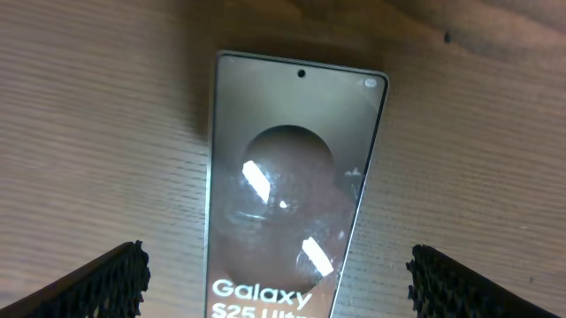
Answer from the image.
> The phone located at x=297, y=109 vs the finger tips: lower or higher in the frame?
higher
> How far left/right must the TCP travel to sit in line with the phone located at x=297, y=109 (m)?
right 0.006
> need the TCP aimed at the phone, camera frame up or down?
up
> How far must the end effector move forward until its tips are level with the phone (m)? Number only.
0.056
